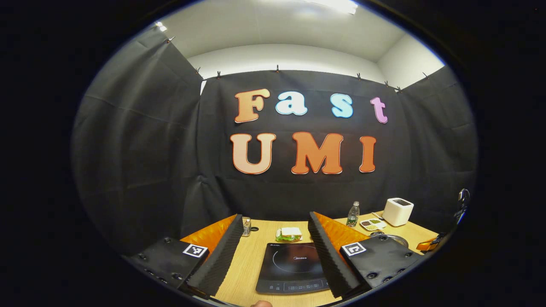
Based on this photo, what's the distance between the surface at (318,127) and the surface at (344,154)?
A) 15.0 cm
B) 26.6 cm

B) 26.6 cm

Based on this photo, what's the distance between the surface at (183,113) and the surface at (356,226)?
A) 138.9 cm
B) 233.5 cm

A) 138.9 cm

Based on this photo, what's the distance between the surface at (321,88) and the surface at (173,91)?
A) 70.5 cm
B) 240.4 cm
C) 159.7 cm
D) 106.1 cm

D) 106.1 cm

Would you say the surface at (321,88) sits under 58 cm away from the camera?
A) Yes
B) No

B) No

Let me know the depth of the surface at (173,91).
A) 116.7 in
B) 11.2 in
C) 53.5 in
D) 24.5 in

D) 24.5 in

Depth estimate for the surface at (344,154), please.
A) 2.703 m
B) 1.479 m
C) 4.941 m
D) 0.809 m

D) 0.809 m

